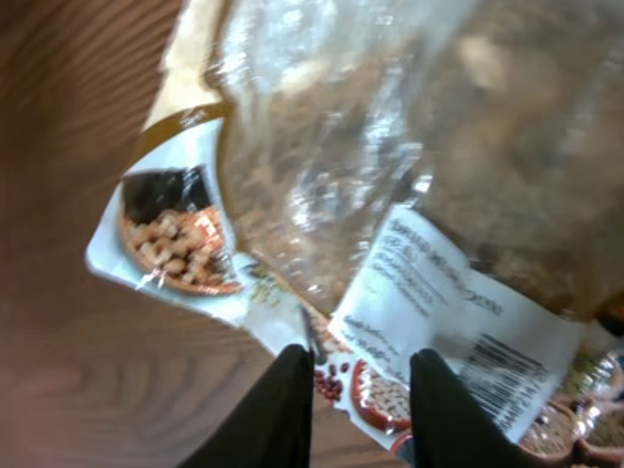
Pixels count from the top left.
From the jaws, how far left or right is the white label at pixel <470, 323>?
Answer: Right: 2.1cm
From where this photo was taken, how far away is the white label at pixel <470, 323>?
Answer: Approx. 10.0cm
